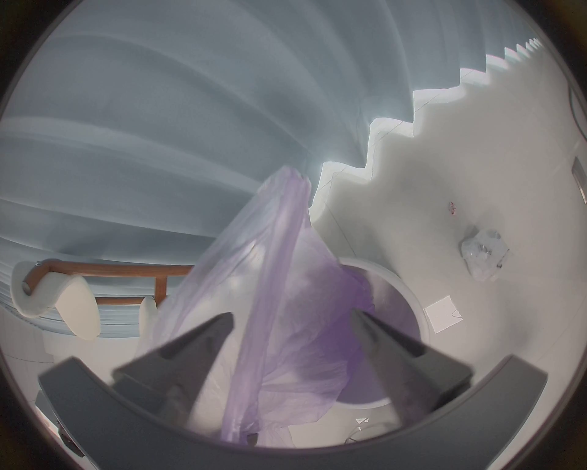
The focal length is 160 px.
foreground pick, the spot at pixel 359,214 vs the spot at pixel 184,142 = spot at pixel 184,142
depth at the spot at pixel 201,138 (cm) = 21.4
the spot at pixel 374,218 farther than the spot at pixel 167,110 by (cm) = 24.4
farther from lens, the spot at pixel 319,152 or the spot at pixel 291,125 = spot at pixel 319,152
